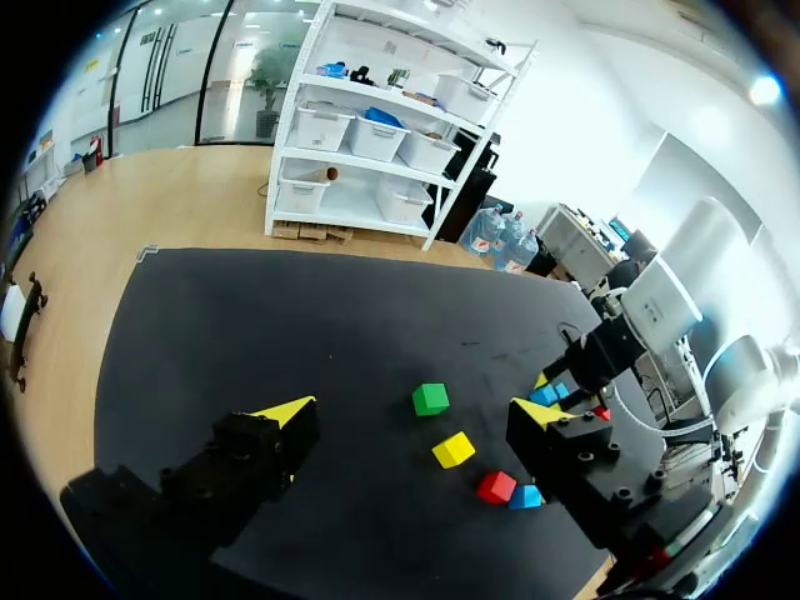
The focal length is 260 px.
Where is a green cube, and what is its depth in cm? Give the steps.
Location: (429, 396)
Edges: (413, 400), (448, 400)
Span in pixels = 448 - 413 = 35 px
Real span ≈ 4.1 cm
Distance = focal length · real span / span in pixels = 260 · 4.1 / 35 = 30.5 cm
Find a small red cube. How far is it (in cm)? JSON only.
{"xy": [495, 490], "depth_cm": 22.9}
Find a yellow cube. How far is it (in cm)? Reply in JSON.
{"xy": [454, 450], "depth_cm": 24.9}
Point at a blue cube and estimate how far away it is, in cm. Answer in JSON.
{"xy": [526, 496], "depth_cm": 23.1}
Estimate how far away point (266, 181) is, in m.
1.752
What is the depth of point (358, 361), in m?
0.312
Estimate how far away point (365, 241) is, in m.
1.699
